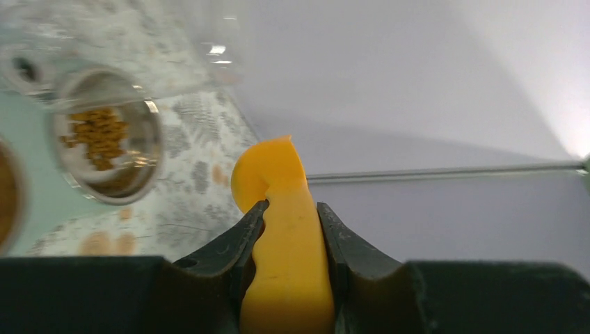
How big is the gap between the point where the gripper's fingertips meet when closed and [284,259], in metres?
0.067

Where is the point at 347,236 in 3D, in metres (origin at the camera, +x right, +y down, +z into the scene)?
(0.017, 0.022, 0.097)

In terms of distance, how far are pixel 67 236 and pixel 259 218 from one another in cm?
27.6

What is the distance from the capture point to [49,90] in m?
0.226

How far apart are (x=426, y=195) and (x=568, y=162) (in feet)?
1.417

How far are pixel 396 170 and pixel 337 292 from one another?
1.024 meters

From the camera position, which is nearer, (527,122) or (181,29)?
(181,29)

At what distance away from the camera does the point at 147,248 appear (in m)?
0.394

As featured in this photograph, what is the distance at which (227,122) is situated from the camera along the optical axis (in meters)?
0.648

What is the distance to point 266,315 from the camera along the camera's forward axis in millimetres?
67

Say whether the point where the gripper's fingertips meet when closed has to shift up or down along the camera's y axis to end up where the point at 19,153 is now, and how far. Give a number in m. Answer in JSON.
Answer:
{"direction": "up", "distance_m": 0.030}

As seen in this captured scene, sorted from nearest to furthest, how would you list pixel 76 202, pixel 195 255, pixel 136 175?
pixel 195 255 → pixel 76 202 → pixel 136 175

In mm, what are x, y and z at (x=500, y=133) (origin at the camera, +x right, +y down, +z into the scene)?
(546, -99, 792)

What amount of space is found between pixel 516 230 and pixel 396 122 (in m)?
0.536

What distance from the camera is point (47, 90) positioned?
22.4cm

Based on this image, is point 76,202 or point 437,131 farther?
point 437,131

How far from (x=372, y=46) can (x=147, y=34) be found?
374 mm

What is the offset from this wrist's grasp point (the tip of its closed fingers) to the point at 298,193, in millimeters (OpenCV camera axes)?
(3, -7, -5)

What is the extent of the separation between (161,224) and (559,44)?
2.387 feet

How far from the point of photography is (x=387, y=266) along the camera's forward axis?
0.239 feet

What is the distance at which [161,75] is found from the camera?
439 millimetres

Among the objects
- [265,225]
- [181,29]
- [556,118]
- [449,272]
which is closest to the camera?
[449,272]

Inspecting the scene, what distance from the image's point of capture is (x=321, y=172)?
3.575ft

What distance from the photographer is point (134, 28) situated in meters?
0.390

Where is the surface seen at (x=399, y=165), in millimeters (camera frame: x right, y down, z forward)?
(346, -16, 1000)

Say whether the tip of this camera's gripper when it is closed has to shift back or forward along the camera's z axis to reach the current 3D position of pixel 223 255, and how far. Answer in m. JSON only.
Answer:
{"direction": "back", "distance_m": 0.068}

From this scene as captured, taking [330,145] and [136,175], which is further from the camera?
[330,145]
